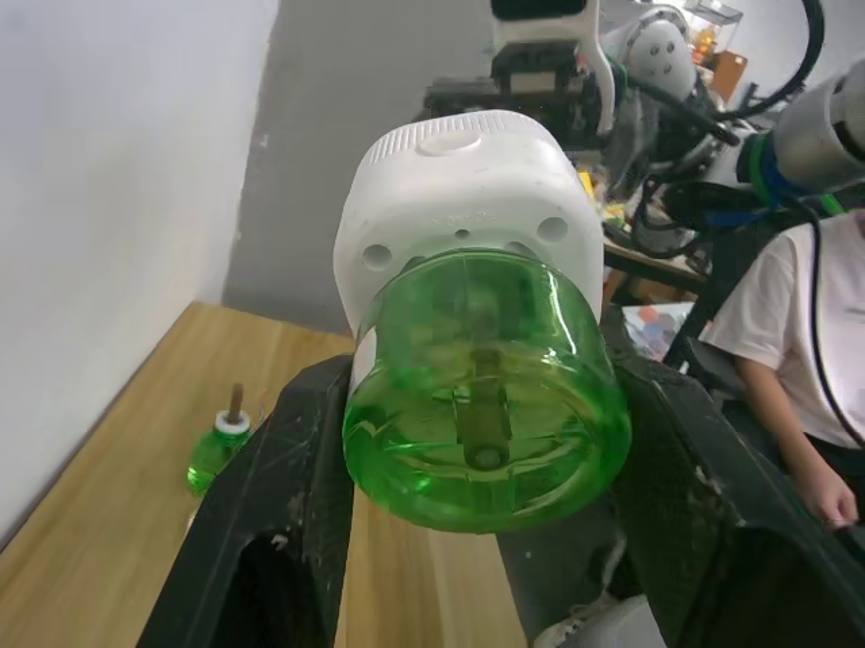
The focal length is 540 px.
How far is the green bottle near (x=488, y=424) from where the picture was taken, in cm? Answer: 7.5 cm.
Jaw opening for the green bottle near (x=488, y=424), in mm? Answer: 37 mm.
